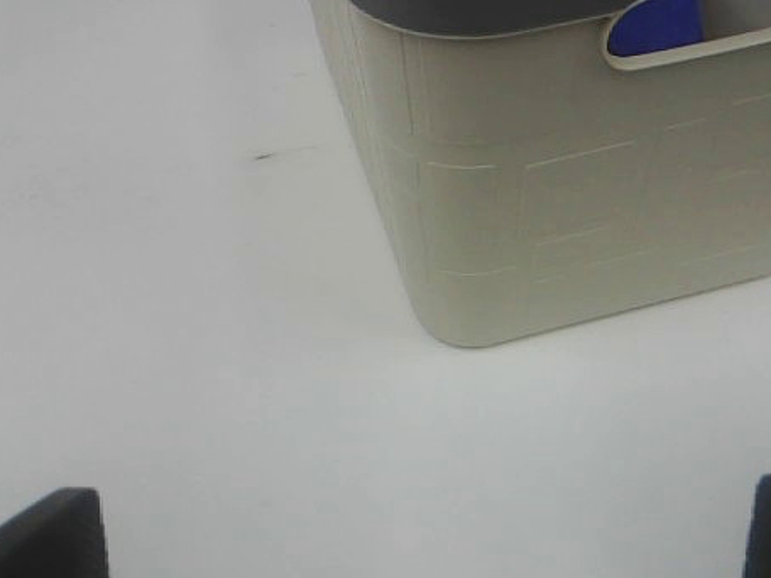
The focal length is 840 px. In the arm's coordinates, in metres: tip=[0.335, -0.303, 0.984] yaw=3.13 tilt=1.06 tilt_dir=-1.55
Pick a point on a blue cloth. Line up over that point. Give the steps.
Blue cloth: at (667, 22)
Where the gripper would land: below the picture
Offset right in the picture ~ 0.138 m
Offset up in the picture ~ 0.378 m
Picture right, in the arm's axes = (cos(yaw), sin(yaw)) = (cos(3.13), sin(3.13)) = (-1.000, 0.012)
Picture up, in the arm's axes = (-sin(yaw), cos(yaw)) = (-0.012, -1.000)
Move = offset right * picture right + offset up * picture up = 0.138 * (-1.000, 0.012) + 0.378 * (-0.012, -1.000) = (-0.143, -0.376) m
New position = tip + move = (0.335, -0.303) + (-0.143, -0.376) = (0.192, -0.679) m
Length of the move = sqrt((-0.143)**2 + (-0.376)**2) = 0.402 m
Already lined up (within 0.02 m)? 0.402 >= 0.02, so no
